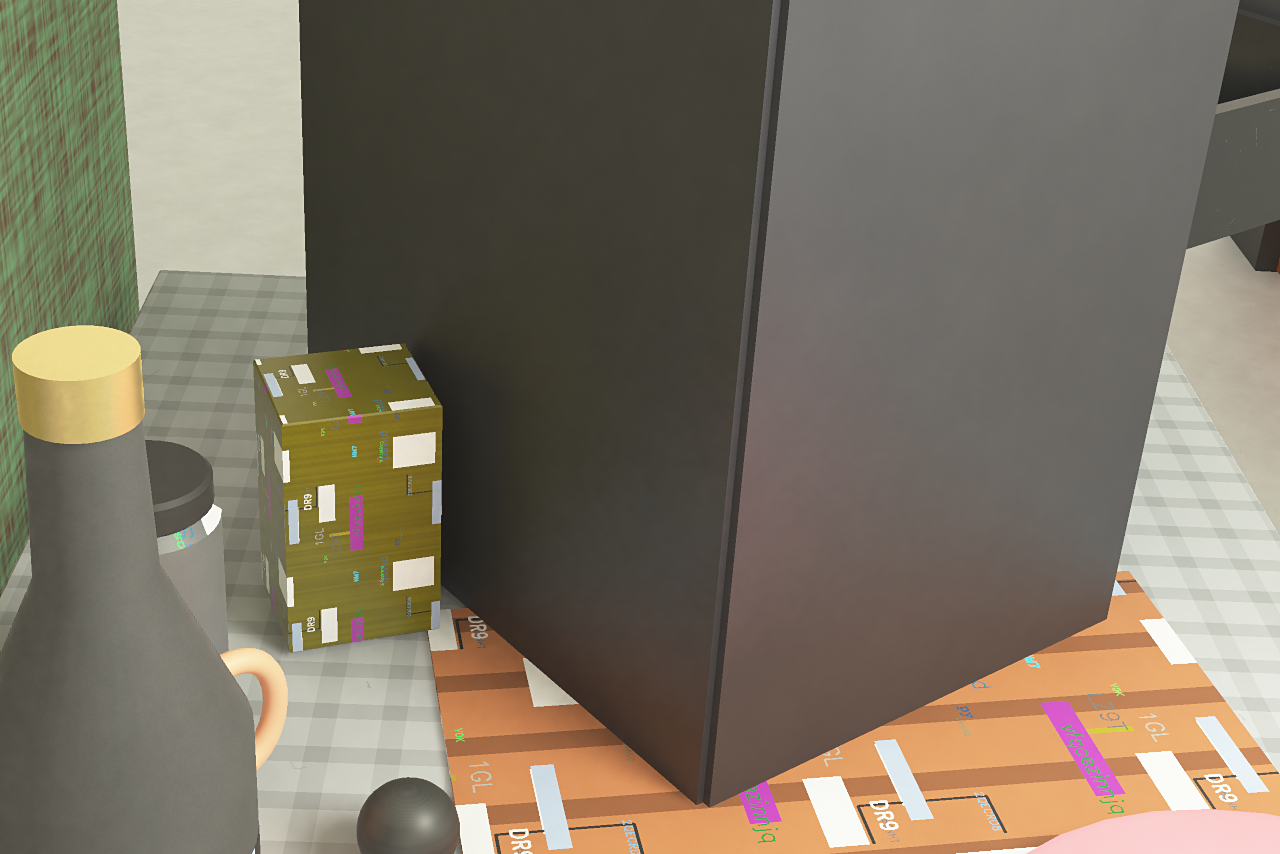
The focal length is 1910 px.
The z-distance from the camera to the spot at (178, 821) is 19.4in.
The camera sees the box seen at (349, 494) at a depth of 32.8in.
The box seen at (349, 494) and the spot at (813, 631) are 8.3in apart.
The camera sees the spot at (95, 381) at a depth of 17.7in.
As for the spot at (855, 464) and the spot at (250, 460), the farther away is the spot at (250, 460).
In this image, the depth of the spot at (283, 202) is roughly 119.9in.
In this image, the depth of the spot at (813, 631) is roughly 30.7in.
